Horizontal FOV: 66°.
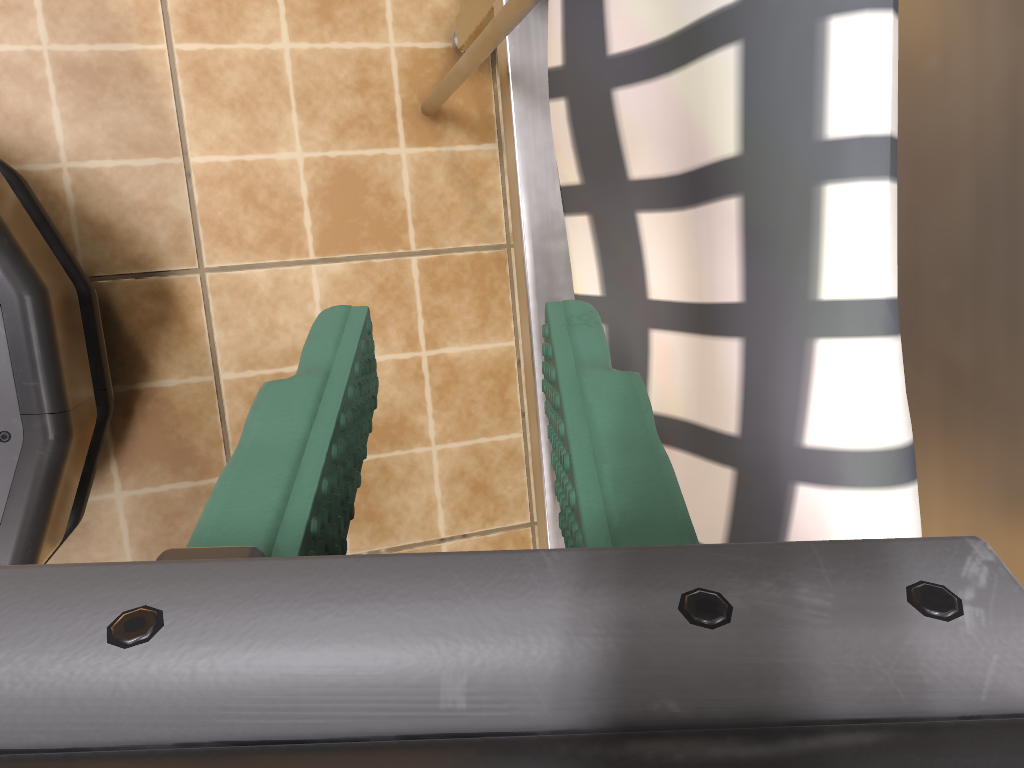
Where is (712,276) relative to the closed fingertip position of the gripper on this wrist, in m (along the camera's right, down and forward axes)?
(0.058, -0.018, 0.024)

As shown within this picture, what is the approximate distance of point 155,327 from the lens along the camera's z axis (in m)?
0.82

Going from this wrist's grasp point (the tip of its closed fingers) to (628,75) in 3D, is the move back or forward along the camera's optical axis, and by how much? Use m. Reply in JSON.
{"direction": "forward", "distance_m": 0.035}

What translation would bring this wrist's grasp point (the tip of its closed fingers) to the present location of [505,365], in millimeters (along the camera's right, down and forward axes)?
(3, -14, 770)

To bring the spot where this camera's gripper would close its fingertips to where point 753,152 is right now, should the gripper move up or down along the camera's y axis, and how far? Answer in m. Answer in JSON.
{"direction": "up", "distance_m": 0.041}

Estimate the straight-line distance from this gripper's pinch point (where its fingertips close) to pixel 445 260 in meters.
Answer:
0.75

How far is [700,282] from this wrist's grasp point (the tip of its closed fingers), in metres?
0.07

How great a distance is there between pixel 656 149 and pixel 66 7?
79.2cm

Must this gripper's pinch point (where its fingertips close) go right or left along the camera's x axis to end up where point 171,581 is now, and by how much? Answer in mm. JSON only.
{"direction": "left", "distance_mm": 21}

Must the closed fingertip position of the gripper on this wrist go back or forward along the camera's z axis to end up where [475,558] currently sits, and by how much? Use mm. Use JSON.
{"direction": "back", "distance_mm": 87}

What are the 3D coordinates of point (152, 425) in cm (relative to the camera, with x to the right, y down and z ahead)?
(-37.6, 4.3, 83.0)

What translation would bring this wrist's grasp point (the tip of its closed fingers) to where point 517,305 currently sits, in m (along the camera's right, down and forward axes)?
(0.017, -0.084, 0.766)

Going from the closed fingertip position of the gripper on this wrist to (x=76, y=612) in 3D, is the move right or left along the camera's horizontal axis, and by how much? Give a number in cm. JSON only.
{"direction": "left", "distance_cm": 2.8}

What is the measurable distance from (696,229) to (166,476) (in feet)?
2.56

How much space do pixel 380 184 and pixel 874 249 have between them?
76.3cm

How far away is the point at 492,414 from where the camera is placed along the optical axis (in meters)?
0.94

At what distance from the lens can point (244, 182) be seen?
82.8 centimetres

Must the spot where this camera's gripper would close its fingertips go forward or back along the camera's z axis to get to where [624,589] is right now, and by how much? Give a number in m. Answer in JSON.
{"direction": "back", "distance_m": 0.090}

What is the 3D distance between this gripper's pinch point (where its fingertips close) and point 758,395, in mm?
69

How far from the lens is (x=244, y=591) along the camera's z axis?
73 mm
